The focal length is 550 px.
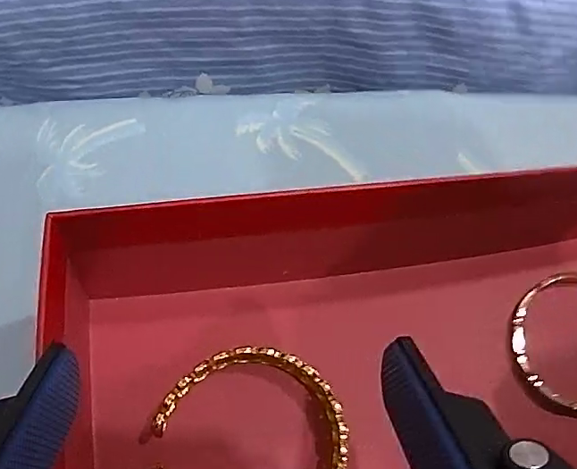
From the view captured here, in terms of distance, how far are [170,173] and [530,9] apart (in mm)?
213

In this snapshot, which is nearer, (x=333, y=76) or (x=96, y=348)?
(x=96, y=348)

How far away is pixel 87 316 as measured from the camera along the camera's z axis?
0.550 ft

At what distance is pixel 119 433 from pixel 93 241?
0.190 ft

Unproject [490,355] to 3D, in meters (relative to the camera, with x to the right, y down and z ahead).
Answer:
(0.070, 0.042, 0.178)

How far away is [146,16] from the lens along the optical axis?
0.240 metres

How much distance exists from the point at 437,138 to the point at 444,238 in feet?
0.225

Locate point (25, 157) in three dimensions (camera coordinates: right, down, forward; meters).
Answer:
(-0.107, -0.031, 0.204)

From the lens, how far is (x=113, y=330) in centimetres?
16.8

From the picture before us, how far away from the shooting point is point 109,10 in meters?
0.234

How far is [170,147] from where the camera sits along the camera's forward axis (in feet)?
0.705

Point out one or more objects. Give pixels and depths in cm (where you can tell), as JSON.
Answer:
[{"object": "red box", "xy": [404, 230], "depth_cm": 17.3}, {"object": "gold cuff bracelet", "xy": [252, 443]}]

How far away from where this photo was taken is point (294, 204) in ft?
0.496

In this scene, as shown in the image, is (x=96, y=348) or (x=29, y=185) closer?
(x=96, y=348)

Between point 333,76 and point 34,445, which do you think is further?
point 333,76

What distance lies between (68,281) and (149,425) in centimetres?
4.9

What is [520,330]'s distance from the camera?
18.2cm

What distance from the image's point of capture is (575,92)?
294 millimetres
